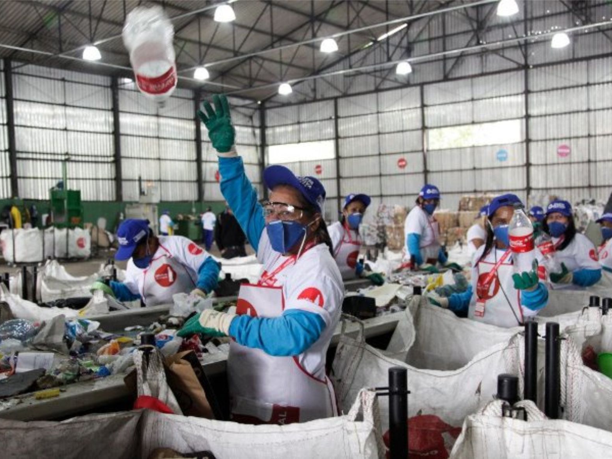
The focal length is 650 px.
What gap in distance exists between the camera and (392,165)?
23.1 m

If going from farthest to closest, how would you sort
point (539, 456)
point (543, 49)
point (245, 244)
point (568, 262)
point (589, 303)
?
point (543, 49) → point (245, 244) → point (568, 262) → point (589, 303) → point (539, 456)

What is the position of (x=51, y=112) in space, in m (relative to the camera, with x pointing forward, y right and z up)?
(19.51, -7.69, 3.53)

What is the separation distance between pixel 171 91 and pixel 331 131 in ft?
67.3

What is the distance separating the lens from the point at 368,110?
23617 millimetres

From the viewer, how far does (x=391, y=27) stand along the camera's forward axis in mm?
21900

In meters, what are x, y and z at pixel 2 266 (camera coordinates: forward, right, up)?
(15.06, -7.09, -0.86)

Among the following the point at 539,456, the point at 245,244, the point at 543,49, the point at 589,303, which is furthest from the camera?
the point at 543,49

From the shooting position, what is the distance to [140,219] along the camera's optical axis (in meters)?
4.68

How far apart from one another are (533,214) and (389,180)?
53.0ft

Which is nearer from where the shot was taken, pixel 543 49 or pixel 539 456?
pixel 539 456

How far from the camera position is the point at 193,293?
4361 mm

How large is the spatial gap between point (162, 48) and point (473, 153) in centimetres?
1886

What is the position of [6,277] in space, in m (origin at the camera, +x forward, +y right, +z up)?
(5.38, -2.50, -0.40)

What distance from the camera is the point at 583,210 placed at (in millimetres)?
14950

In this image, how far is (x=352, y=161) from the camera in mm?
24068

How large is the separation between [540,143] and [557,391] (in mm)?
19382

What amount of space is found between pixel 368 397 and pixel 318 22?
20.2m

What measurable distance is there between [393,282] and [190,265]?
1.81 m

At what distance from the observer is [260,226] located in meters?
3.06

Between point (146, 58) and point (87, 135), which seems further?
point (87, 135)

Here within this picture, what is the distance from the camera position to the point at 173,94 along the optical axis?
2241 centimetres

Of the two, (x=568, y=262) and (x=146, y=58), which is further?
(x=568, y=262)
